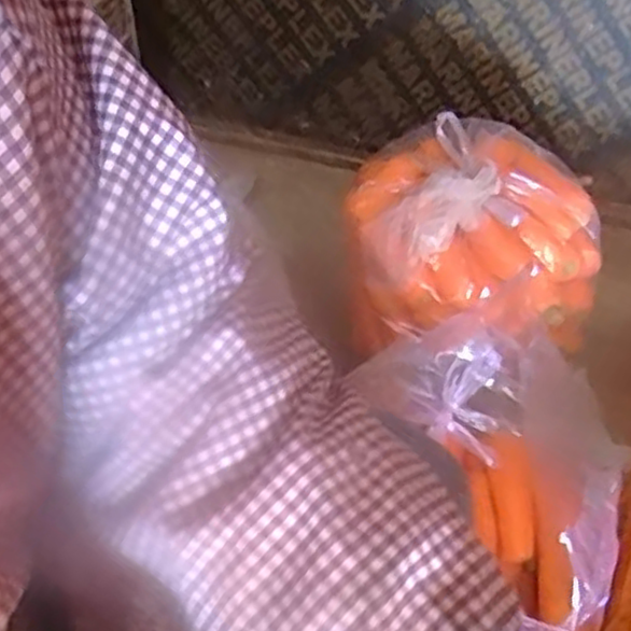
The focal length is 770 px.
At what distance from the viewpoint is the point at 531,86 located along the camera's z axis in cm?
101.2

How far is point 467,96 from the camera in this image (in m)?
1.055

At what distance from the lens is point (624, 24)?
94.8 centimetres

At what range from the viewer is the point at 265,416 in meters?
0.294

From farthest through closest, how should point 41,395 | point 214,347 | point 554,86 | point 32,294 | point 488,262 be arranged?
1. point 554,86
2. point 488,262
3. point 214,347
4. point 41,395
5. point 32,294

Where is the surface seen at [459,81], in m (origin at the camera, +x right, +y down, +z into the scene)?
(0.197, -0.320, 1.048)

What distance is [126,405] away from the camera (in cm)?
29.5

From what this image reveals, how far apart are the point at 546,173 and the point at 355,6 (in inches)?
17.03

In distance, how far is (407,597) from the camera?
0.254m

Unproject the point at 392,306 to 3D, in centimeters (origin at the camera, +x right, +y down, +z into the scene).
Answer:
(7.2, -0.9, 72.1)

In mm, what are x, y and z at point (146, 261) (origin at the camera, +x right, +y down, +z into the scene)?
(-62, -20, 282)

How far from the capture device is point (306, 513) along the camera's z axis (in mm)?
267

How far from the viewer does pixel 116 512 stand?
299 millimetres

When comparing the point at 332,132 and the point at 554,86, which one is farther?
the point at 332,132

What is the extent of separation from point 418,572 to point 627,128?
0.903 metres

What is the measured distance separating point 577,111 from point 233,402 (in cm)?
86.8

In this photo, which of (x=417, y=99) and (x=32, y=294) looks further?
(x=417, y=99)

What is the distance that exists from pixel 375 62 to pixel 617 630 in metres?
0.780

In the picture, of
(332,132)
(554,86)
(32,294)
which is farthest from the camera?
(332,132)

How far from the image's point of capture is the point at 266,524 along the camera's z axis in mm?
268

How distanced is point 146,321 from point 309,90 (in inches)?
36.14

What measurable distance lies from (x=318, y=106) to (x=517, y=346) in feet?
2.141

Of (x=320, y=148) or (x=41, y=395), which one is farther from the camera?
(x=320, y=148)
